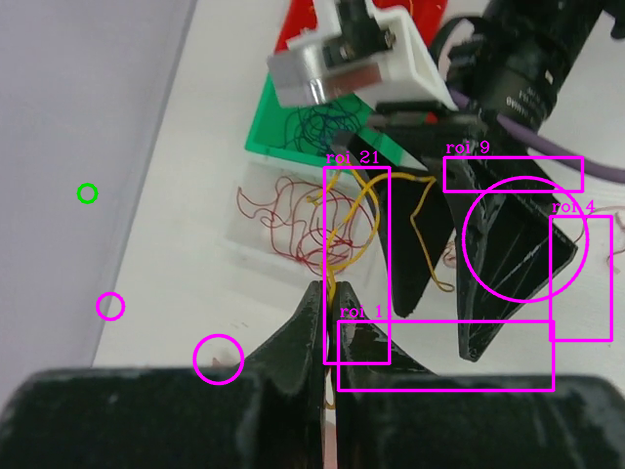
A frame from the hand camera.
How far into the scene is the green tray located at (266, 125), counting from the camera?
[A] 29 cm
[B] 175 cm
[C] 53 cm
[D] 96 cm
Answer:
C
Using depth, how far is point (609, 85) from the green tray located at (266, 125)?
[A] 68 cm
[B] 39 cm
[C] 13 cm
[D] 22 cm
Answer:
B
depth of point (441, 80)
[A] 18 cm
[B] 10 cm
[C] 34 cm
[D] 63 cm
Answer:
A
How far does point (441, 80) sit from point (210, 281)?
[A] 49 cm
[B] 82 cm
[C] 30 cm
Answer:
A
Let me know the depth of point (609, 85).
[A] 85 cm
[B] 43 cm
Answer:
B
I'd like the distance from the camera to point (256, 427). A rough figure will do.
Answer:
3 cm
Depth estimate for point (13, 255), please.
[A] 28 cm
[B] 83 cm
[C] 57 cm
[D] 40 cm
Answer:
C
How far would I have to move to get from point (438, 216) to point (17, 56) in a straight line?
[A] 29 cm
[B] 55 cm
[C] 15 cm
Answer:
B
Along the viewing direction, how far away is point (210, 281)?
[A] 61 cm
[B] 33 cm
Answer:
A
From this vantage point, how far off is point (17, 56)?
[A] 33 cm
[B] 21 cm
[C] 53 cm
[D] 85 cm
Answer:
C
